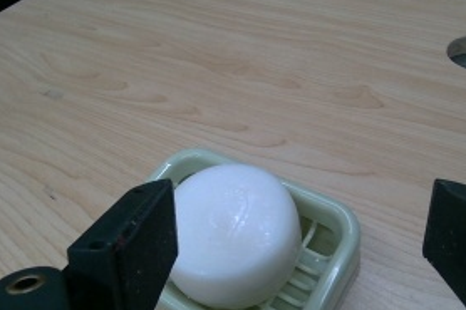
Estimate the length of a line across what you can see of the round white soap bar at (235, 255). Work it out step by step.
Actual span ≈ 6.5 cm
Endpoints: (233, 309), (239, 165)
Span in pixels = √((239 - 233)² + (309 - 165)²) = 144 px
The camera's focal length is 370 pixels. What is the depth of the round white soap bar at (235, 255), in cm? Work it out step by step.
Depth = focal length · actual span / span in pixels = 370 · 6.5 / 144 = 16.7 cm
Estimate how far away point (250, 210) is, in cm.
15.9
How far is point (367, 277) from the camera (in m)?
0.188
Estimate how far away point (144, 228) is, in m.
0.080
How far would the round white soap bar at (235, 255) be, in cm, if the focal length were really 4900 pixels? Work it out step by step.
Depth = focal length · actual span / span in pixels = 4900 · 6.5 / 144 = 221.2 cm
